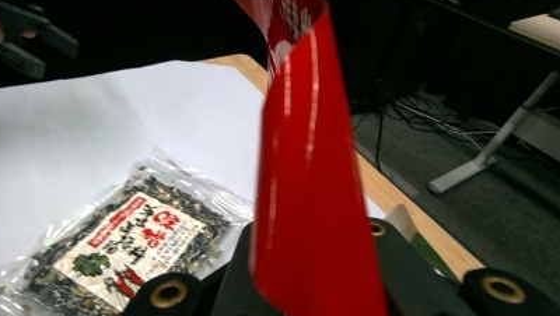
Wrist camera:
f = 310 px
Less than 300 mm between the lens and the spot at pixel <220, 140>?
nope
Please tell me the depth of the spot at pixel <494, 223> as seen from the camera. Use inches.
54.6 in
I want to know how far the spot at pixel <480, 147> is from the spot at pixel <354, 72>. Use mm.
871 mm
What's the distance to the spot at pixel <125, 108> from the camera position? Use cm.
51.6 cm
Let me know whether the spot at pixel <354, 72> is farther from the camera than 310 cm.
nope
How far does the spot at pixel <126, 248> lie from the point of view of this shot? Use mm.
327 mm
